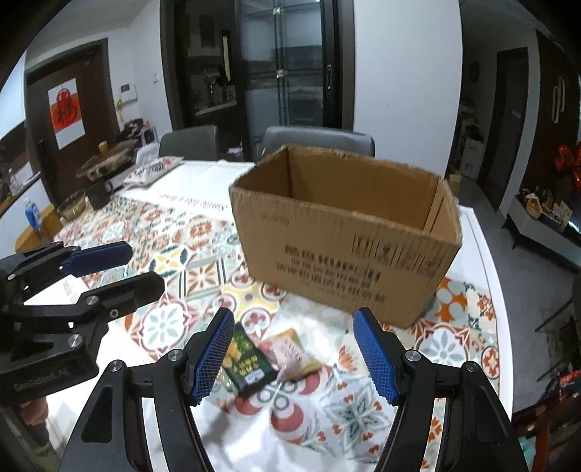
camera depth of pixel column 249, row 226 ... 10 inches
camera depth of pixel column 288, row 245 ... 9 inches
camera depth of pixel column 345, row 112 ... 43 inches
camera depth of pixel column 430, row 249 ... 6 inches
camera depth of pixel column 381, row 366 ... 3 inches
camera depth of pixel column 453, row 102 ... 30 inches
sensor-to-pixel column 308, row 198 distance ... 14 inches
